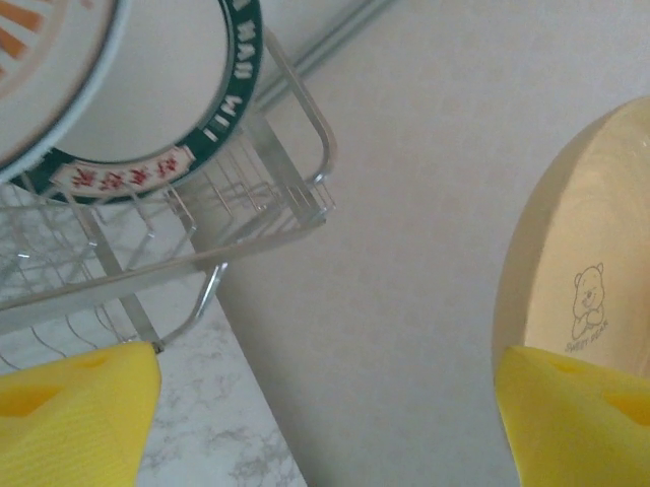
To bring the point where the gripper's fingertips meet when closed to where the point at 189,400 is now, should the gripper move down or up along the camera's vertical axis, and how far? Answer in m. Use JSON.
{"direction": "down", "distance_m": 0.210}

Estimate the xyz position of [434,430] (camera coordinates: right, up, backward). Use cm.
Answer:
(18.4, -31.5, -65.7)

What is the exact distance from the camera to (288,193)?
0.417 metres

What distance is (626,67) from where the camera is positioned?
1.709 feet

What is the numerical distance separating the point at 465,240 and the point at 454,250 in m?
0.022

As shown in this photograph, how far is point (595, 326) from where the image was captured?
0.208 m

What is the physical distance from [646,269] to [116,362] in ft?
0.906

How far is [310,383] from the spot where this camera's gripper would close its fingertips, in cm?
70.1

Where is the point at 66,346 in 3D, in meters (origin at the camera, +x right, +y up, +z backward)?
(-0.321, -0.131, -0.492)

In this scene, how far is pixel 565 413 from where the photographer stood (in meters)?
0.069

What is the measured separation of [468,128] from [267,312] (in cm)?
49.2

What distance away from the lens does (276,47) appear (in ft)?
1.347

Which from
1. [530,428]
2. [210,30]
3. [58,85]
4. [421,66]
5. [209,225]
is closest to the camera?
[530,428]

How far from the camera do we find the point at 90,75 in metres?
0.131

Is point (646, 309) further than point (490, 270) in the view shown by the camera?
No

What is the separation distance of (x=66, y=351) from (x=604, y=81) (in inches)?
30.89

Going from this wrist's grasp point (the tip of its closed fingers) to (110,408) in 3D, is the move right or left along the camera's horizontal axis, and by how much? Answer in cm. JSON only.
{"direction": "left", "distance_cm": 4.2}

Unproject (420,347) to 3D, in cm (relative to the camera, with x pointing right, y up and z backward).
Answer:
(16.2, -17.6, -65.9)

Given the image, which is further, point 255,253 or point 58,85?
point 255,253

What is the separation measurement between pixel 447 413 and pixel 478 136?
1.461ft

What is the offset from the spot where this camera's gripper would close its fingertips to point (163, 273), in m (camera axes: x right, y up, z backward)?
(-0.084, 0.013, -0.111)

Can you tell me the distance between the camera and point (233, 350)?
2.365ft

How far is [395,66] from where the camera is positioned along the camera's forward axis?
64.9cm

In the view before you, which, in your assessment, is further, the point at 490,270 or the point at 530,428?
the point at 490,270

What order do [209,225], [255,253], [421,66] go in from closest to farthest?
[255,253], [421,66], [209,225]

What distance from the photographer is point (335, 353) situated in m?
0.727

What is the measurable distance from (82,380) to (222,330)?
68.4cm
